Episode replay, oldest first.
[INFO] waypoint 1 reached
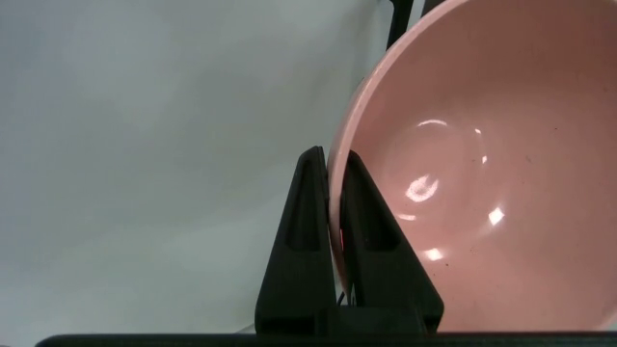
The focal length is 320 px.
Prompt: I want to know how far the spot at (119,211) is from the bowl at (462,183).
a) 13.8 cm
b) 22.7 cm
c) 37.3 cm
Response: b

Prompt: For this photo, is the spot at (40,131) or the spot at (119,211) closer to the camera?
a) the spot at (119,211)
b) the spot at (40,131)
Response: b

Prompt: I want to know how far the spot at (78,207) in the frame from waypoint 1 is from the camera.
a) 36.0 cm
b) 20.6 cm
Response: b

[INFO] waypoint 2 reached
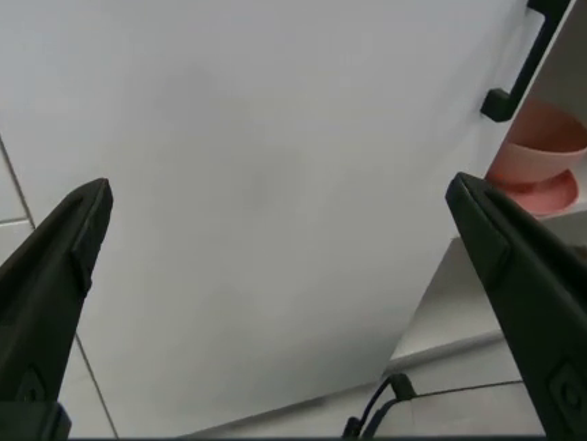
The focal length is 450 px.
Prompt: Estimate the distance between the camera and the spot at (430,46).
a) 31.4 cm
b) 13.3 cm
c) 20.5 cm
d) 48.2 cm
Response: a

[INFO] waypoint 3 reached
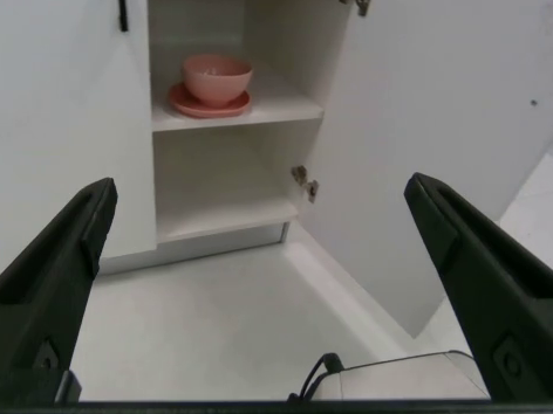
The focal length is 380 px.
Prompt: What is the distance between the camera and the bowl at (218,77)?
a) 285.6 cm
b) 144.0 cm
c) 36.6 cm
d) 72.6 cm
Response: d

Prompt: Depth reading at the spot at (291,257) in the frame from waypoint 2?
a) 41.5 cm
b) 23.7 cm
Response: a

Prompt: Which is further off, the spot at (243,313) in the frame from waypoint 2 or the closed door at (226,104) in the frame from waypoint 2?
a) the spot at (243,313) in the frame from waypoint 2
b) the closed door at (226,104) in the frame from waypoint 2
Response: a

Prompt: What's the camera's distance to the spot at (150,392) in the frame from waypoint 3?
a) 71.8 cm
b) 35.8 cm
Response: a

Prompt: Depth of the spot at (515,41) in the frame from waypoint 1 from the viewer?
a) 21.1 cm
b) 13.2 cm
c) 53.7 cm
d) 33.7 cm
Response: b

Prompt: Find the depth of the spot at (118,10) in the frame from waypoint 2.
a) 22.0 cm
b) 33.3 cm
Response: a

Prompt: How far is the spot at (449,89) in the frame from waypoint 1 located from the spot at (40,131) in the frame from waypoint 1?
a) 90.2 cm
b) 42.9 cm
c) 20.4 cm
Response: c

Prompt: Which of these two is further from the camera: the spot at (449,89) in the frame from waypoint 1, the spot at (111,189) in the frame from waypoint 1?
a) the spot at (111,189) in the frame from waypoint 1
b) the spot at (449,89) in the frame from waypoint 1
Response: a

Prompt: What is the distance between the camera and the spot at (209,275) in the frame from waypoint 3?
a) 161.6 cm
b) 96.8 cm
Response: b

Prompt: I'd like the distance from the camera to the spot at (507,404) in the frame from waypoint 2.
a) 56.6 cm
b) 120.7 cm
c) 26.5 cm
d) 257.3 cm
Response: a

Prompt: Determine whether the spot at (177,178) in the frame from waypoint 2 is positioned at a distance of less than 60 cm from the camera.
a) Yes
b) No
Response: a

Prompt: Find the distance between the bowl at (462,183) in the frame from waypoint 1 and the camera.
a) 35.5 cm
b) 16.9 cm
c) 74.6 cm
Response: b

